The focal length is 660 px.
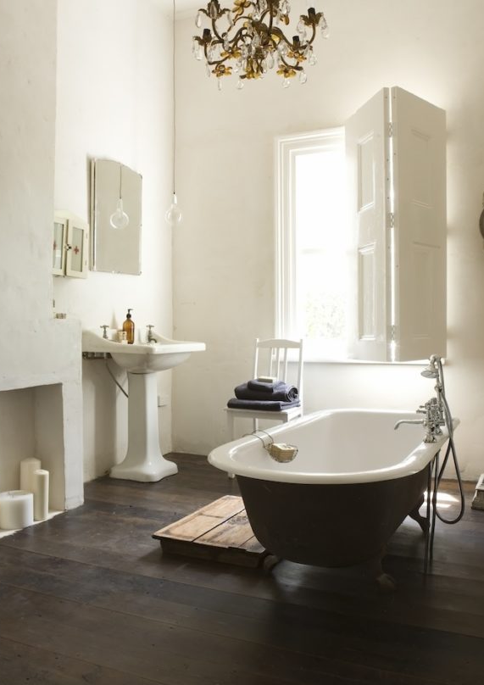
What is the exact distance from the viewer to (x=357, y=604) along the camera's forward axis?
2.40m

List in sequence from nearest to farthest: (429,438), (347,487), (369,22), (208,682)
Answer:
(208,682) < (347,487) < (429,438) < (369,22)

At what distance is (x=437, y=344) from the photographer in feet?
13.1

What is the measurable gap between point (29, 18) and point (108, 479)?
8.84 ft

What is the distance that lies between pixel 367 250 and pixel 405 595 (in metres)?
2.17

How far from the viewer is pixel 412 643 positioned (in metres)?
2.11

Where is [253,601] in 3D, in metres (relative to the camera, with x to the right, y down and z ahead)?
(0.04, 0.94, 2.44)

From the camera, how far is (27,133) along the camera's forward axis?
10.7 feet

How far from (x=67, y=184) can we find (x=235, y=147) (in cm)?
144

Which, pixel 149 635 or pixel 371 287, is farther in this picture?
pixel 371 287

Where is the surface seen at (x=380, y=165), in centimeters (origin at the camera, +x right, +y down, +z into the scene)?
(81, -104, 382)

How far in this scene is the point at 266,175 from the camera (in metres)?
4.78

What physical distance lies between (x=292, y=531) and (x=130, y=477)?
6.67 ft

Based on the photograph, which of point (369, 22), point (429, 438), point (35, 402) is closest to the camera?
point (429, 438)

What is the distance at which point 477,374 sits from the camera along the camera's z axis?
4.16 m

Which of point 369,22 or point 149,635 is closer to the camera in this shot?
point 149,635

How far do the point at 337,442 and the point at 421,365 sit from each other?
3.23 ft

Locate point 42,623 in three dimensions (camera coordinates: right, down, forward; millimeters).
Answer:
(-676, 953, 2292)

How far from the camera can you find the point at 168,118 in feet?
16.5

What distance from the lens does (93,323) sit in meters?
4.20

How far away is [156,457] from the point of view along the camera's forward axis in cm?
435

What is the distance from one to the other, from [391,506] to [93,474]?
235 cm

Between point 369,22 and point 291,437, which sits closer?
point 291,437
